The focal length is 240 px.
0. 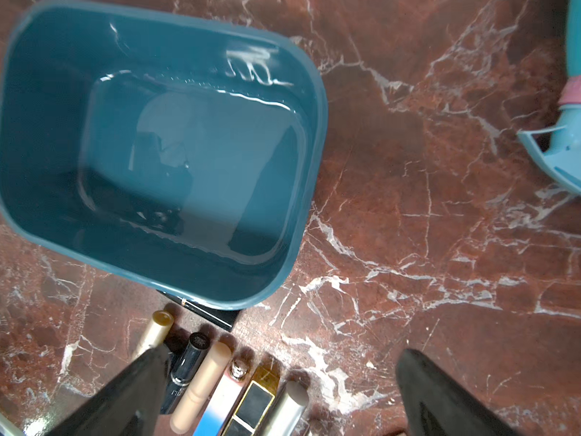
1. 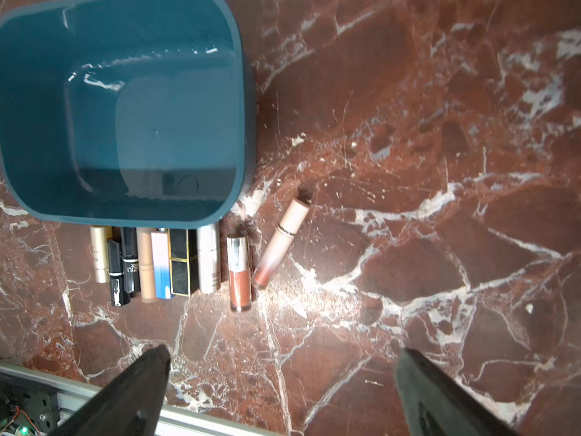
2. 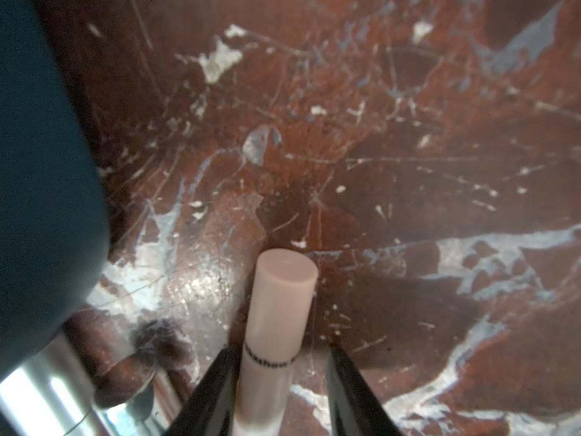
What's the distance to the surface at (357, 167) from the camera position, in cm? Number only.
7.3
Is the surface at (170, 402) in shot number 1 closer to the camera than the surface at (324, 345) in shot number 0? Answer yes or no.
No
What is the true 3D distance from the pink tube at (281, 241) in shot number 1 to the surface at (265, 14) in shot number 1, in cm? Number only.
19.3
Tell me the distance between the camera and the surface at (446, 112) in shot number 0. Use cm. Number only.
19.6
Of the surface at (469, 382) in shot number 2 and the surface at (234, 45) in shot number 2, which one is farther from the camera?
surface at (469, 382) in shot number 2
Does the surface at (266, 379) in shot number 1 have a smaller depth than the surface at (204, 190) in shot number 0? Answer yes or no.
No
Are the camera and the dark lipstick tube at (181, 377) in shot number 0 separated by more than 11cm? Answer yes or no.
Yes
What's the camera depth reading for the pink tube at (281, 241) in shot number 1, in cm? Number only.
23.4
